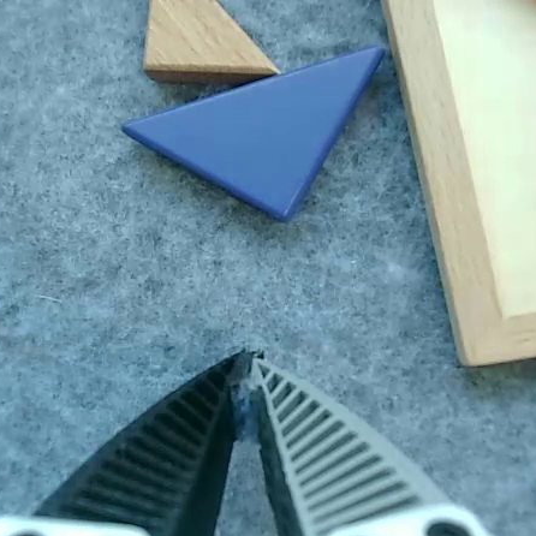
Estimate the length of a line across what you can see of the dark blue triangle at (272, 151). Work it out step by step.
Real size: about 3.3 cm
Edge pixels: (251, 83), (293, 216)
Apparent size = sqrt((293 - 251)^2 + (216 - 83)^2) = 139 px
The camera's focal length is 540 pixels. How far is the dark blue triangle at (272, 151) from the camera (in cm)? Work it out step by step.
Distance from the camera = focal length * real size / apparent size = 540 * 3.3 / 139 = 12.8 cm
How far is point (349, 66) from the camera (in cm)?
12.6
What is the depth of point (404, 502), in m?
0.082
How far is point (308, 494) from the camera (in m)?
0.085
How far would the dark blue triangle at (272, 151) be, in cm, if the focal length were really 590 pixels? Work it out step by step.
Distance from the camera = focal length * real size / apparent size = 590 * 3.3 / 139 = 14.0 cm
